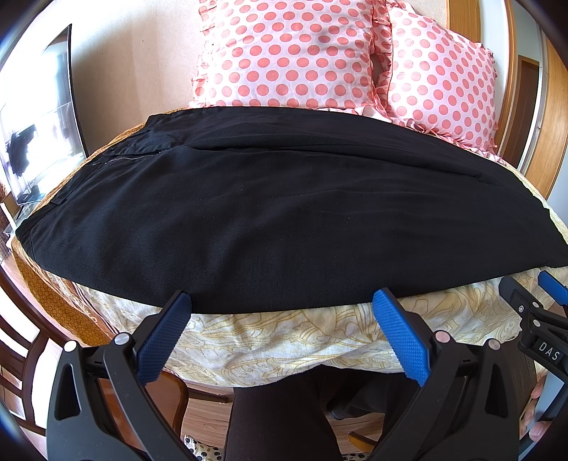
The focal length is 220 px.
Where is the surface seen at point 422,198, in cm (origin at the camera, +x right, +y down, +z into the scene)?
(13.8, -3.3, 18.3)

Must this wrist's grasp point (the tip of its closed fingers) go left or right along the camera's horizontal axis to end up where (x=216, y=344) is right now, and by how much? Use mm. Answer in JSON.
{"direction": "left", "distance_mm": 42}

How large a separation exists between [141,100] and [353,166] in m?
0.766

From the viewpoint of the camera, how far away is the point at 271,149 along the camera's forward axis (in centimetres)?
24.3

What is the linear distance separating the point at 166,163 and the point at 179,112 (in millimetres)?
301

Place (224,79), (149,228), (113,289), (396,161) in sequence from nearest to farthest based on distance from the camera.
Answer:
(113,289), (149,228), (396,161), (224,79)

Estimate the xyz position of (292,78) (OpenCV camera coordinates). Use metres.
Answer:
(0.021, -0.348, 0.406)

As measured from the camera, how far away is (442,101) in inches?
14.37

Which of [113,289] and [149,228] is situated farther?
[149,228]

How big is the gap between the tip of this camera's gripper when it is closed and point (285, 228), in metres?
0.039

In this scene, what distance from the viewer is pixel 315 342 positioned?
11.4 centimetres

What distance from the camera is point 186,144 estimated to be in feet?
0.795

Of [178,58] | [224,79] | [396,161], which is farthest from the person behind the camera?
[178,58]

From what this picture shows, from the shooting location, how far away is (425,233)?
147mm

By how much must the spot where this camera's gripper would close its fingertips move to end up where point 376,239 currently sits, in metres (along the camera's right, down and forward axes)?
(0.065, -0.029, 0.010)

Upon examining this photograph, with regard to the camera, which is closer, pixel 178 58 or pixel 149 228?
pixel 149 228

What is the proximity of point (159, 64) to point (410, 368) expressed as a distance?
847 millimetres

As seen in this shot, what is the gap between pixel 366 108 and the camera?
1.366 feet

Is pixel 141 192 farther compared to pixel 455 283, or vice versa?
pixel 141 192

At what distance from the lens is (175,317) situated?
87 millimetres

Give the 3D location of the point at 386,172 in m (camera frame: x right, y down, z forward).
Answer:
(0.114, -0.066, 0.218)

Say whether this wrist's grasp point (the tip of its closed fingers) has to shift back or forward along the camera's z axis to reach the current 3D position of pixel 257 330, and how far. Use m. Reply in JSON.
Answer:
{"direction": "back", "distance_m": 0.020}

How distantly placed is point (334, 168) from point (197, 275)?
17.0 centimetres

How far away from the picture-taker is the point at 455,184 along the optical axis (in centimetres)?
21.3

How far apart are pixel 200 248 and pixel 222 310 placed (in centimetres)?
4.4

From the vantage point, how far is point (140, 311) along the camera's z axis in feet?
0.362

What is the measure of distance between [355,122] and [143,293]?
35.3cm
